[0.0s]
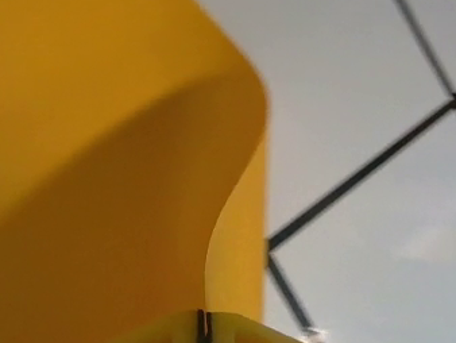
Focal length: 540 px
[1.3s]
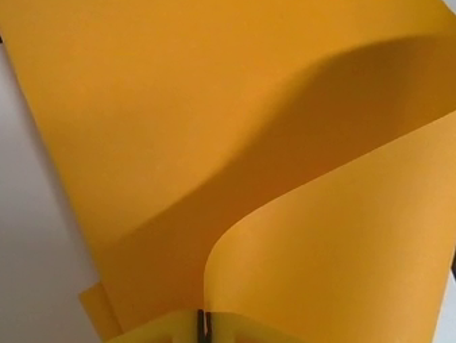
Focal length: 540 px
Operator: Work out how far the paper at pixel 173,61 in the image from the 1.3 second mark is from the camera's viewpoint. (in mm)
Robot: 107 mm.
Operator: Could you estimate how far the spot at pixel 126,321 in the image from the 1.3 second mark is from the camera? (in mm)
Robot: 100 mm.
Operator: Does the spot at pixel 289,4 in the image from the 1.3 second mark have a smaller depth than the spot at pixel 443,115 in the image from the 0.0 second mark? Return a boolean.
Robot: True
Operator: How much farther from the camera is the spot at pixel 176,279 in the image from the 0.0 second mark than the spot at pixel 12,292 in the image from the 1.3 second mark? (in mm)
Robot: 41 mm.
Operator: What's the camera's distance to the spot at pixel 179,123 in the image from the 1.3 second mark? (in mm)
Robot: 106 mm.
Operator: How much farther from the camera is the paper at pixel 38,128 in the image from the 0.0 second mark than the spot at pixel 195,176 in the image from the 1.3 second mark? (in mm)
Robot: 21 mm.
